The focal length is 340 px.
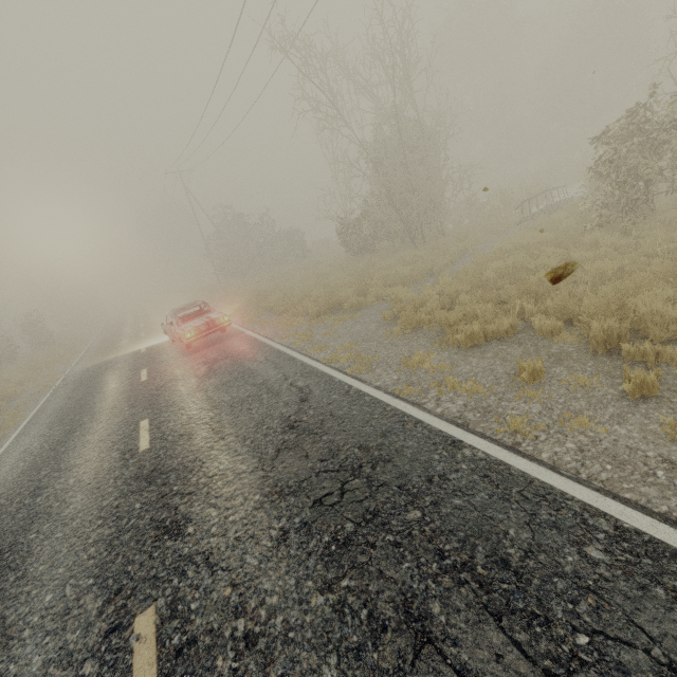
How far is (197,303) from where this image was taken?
42.1 ft

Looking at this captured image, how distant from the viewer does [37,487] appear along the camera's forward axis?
6102mm

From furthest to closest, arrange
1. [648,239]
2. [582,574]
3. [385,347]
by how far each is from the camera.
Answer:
1. [648,239]
2. [385,347]
3. [582,574]

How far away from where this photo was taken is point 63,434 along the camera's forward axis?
8242 mm

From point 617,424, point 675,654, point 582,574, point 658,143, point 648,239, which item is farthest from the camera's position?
point 658,143

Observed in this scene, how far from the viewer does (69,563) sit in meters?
3.99

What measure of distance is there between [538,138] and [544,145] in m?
1.89

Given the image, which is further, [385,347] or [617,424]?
[385,347]

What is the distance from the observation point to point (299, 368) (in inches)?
300

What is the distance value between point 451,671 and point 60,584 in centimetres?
415

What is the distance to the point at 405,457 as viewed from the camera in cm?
399

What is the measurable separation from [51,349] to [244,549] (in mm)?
32391

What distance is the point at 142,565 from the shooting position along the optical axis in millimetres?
3604

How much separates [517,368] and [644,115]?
9.38 meters

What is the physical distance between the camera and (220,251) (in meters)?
34.0

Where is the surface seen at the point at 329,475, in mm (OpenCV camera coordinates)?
(-108, 1641, 4055)

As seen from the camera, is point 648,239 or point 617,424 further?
point 648,239

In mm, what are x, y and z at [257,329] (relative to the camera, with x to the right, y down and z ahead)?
(-3100, -344, 12969)

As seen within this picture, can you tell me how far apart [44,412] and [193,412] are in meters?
7.60

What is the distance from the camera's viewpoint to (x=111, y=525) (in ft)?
14.4
